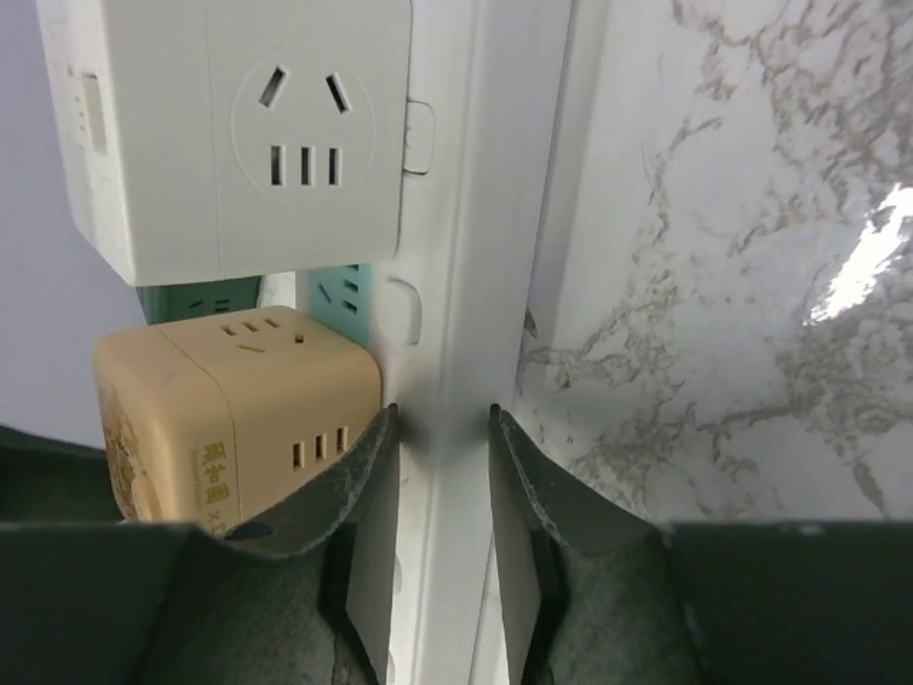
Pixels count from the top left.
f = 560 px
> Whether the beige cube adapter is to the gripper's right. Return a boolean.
False
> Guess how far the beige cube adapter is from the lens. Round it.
Around 13 centimeters
